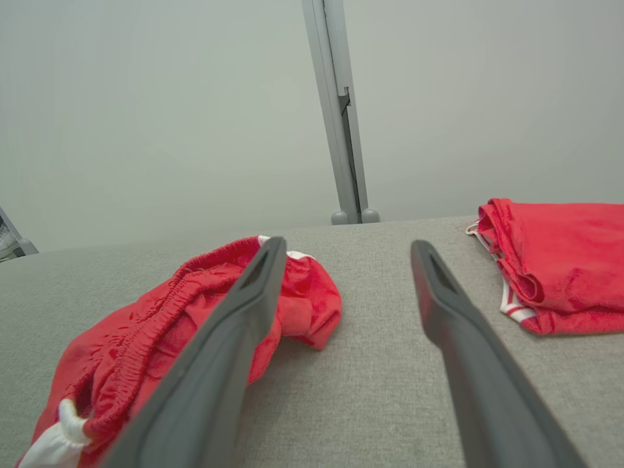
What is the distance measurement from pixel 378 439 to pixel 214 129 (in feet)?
2.176

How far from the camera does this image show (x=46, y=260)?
54.6 centimetres

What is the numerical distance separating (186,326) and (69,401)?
0.211ft

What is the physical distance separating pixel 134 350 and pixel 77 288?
307 mm

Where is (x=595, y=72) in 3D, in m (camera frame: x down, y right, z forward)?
(-0.275, 0.479, 0.465)

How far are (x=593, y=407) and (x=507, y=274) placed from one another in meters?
0.109

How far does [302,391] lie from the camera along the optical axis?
0.216m

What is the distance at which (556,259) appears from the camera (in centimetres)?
22.8

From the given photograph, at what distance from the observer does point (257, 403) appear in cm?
21.7

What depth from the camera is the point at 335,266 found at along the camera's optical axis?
13.20 inches

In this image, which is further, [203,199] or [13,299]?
[203,199]

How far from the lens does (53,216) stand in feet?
3.118

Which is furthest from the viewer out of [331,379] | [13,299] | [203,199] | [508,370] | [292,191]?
[203,199]

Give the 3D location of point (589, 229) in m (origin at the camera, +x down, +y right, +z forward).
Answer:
(-0.004, 0.249, 0.253)

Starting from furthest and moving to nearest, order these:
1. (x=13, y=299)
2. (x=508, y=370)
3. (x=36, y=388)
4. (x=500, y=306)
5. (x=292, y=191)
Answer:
(x=292, y=191), (x=13, y=299), (x=36, y=388), (x=500, y=306), (x=508, y=370)

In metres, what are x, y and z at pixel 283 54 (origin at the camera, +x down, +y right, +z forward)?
(-0.330, -0.051, 0.584)

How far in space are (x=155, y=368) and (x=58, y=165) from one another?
0.900 m

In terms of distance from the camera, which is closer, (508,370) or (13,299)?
(508,370)

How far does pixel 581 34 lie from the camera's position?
1.460 feet

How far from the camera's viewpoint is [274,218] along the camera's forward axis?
77.7 centimetres

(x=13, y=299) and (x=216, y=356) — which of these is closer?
(x=216, y=356)

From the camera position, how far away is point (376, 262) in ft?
1.072

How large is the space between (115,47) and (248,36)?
0.921ft
